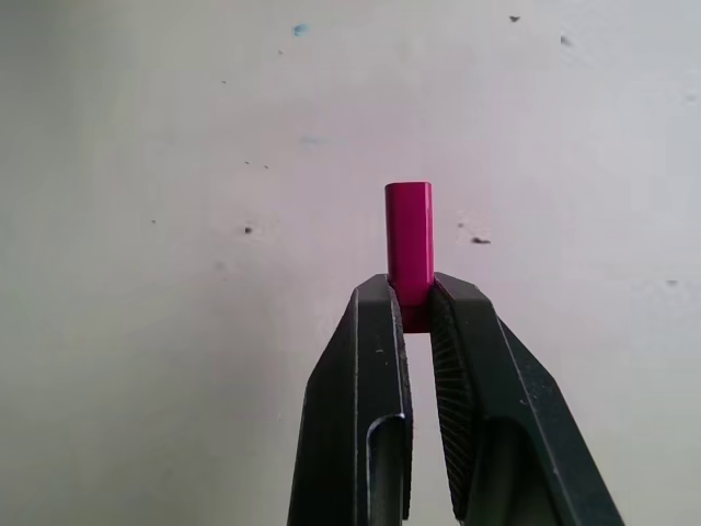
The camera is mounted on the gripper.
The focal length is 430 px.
Question: Compute the norm of the vector from the cap at pixel (409, 240) to the spot at pixel (432, 253). In millimeters, please.
Answer: Estimated: 6 millimetres.

Question: distance camera the cap at pixel (409, 240)
In millimeters, please.
Answer: That's 94 millimetres.

Question: Can you tell how far the spot at pixel (153, 232) is from the camera in millimeters?
Answer: 128 millimetres from the camera.

Question: Tell me how far into the scene the spot at pixel (318, 132) sits, measured from the camera. In millimeters, please.
Answer: I'd say 140 millimetres.

